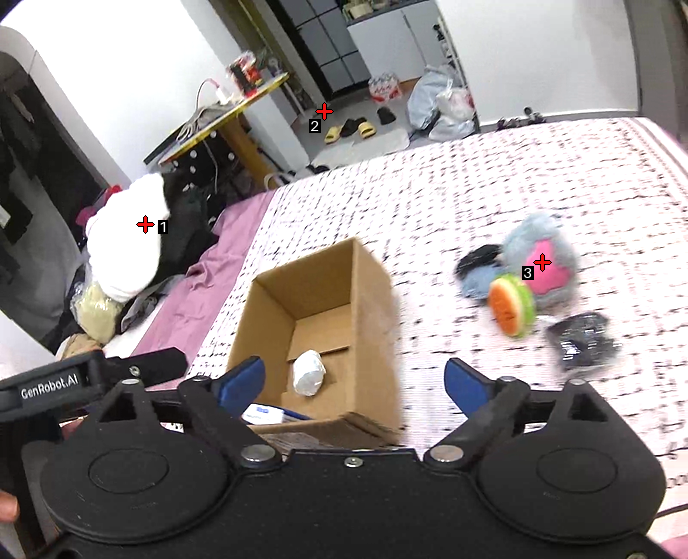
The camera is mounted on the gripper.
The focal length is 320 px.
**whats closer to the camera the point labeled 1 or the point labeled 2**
The point labeled 1.

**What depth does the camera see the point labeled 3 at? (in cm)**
26.0 cm.

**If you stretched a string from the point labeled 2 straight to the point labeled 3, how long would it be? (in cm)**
316.8 cm.

